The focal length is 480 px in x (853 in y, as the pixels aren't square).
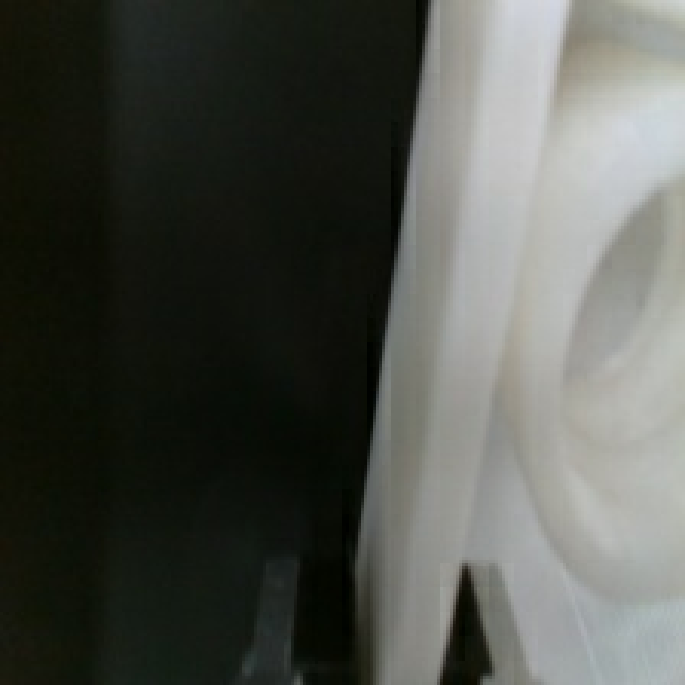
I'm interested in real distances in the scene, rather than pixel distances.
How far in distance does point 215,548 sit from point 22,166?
0.049 m

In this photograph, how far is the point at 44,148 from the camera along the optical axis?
68 millimetres

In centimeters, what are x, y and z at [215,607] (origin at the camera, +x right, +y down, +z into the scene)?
(-2.7, 3.1, 9.8)

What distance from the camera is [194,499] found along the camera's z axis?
9.0 centimetres

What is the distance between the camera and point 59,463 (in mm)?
82

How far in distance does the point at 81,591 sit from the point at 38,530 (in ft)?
0.034

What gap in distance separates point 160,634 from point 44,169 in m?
0.055

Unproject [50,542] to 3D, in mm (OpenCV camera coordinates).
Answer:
(-53, 21, 86)

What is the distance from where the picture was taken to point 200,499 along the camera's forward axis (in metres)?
0.090

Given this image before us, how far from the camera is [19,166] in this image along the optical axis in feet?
0.224

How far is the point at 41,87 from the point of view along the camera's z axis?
0.217ft

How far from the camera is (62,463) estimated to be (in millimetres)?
82

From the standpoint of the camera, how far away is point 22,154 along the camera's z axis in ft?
0.223

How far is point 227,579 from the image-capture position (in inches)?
3.79

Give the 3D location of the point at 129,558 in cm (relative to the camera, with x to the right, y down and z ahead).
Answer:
(-4.1, 2.3, 9.0)
